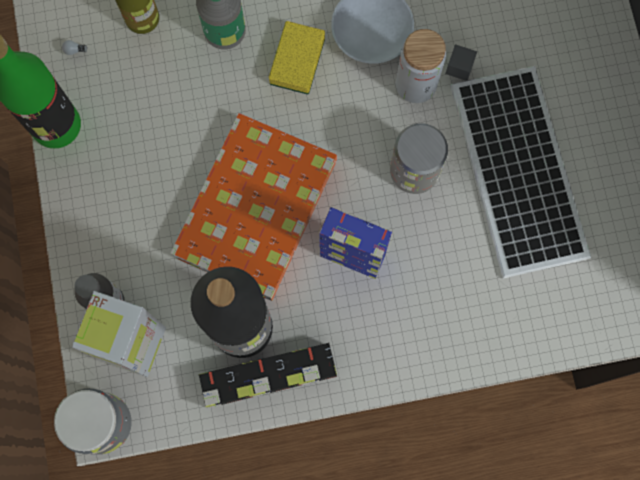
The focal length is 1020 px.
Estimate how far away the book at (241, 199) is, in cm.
147.9
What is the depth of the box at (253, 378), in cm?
139.3
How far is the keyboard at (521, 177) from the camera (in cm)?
152.7
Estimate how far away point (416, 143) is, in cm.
139.5
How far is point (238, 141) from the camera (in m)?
1.48
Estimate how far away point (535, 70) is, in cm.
151.9
